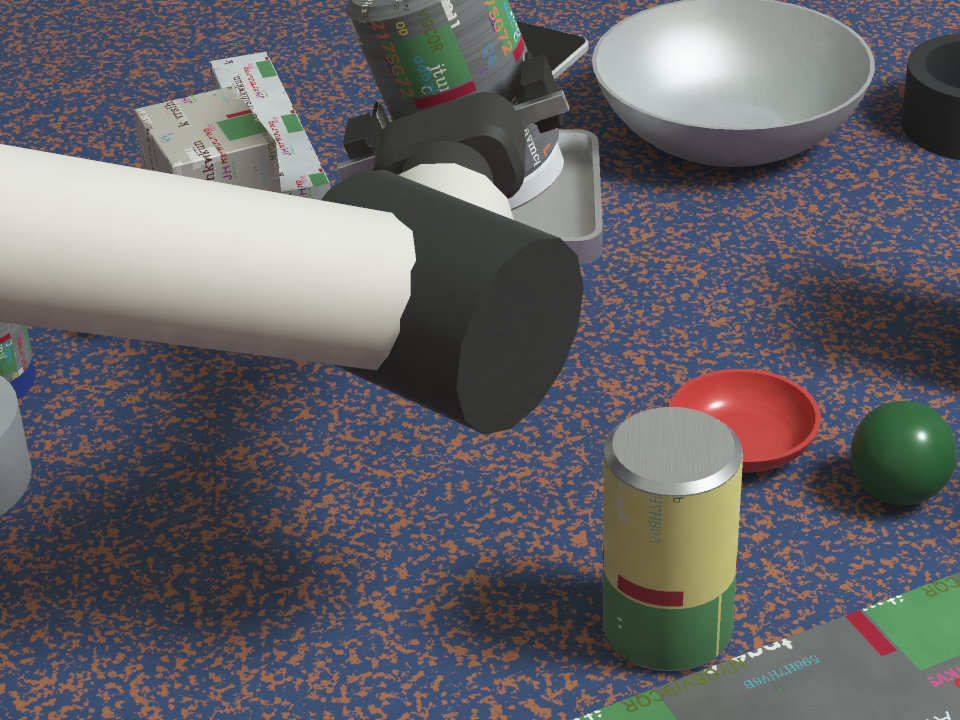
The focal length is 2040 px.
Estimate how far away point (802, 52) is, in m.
1.472
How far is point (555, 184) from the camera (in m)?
1.392
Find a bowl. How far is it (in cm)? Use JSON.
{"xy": [756, 413], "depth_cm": 117.7}
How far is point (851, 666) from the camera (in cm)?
98.4
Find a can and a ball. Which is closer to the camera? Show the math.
Can: at (670, 537), depth ~ 96.1 cm
Ball: at (903, 452), depth ~ 107.9 cm
Depths: 96.1 < 107.9
Answer: can
